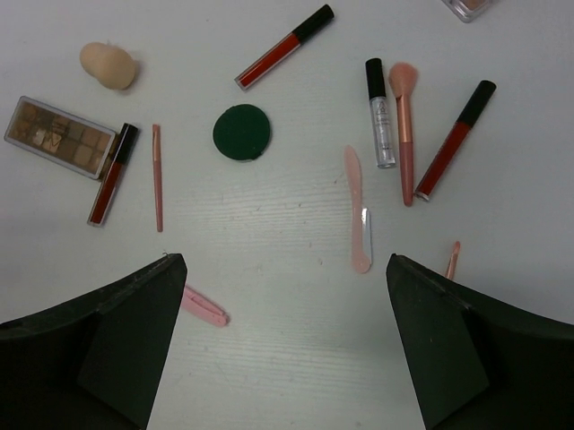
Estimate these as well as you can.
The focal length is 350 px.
As for the point at (108, 124) and the point at (439, 144), the farther away is the point at (108, 124).
The photo places the point at (219, 30) at a depth of 33.4 centimeters.
Relative to the camera, the point at (530, 54) sits at a depth of 27.3 centimeters.
From the camera's viewpoint, the farther of the point at (511, 94) and the point at (29, 391) is the point at (511, 94).
Along the camera's viewing axis, the point at (505, 251) is 26.4 centimeters out.
The distance from the point at (530, 54) to the point at (29, 391) is 35.5 centimeters.
